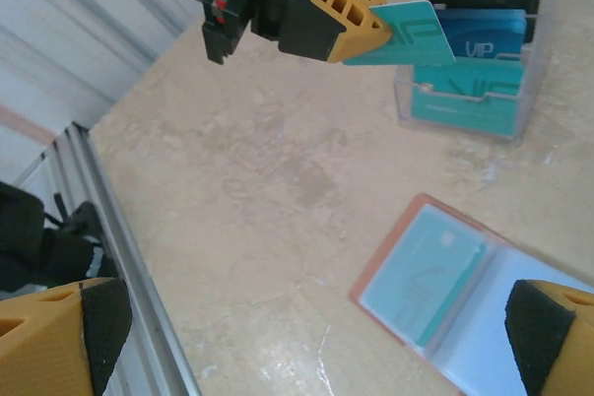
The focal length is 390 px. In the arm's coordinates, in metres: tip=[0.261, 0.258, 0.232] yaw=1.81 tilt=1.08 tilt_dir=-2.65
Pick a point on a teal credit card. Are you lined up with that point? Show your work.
Teal credit card: pixel (419, 41)
Where the gripper would land, going straight down: (450, 360)
Error right in the image ≈ 0.028 m (measured parallel to the ground, though from here the point appears left of the landing spot)
Error up in the image ≈ 0.162 m
Image right, in the arm's axes = (cos(yaw), sin(yaw)) = (cos(1.81), sin(1.81)) = (-0.237, 0.972)
Image up, in the arm's axes = (-sin(yaw), cos(yaw)) = (-0.972, -0.237)
Move = error right · image right + error up · image up = 0.028 · (-0.237, 0.972) + 0.162 · (-0.972, -0.237) = (-0.164, -0.011) m
Goal = tip + move = (0.261, 0.258) + (-0.164, -0.011) = (0.097, 0.247) m
Distance to move = √((-0.164)² + (-0.011)²) = 0.164 m
Lined up (within 0.02 m)? 0.164 ≥ 0.02, so no
